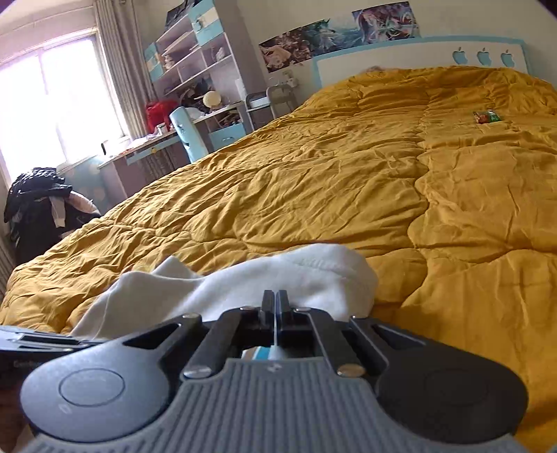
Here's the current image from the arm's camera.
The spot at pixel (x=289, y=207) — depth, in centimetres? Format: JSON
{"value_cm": 34.8}
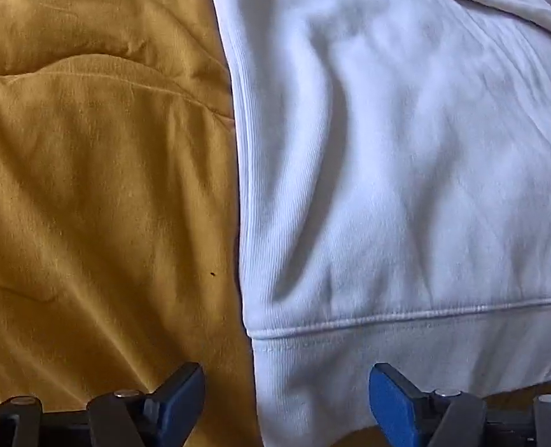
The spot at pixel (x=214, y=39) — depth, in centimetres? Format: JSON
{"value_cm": 21.9}
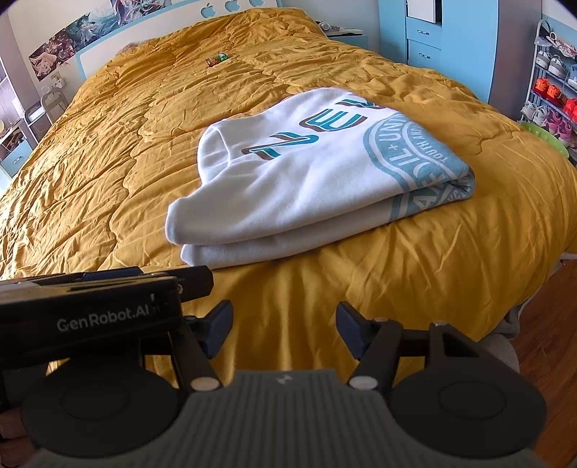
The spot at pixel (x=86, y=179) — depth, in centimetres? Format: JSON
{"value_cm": 46.0}
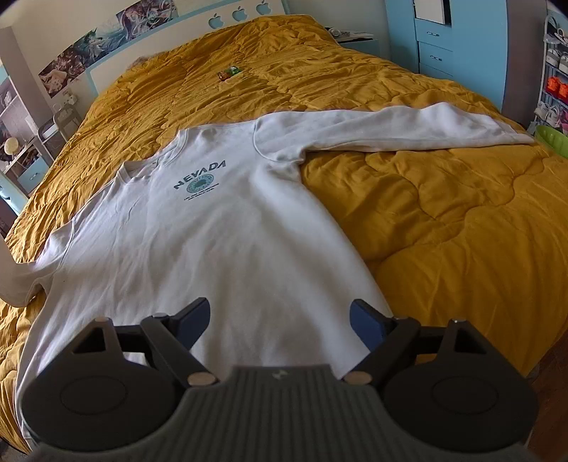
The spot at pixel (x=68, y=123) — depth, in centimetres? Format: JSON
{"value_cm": 132.8}
